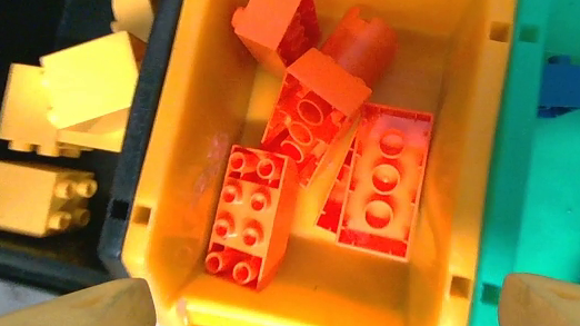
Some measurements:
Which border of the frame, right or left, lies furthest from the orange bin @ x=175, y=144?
right

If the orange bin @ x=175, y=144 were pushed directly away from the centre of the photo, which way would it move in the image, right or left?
left

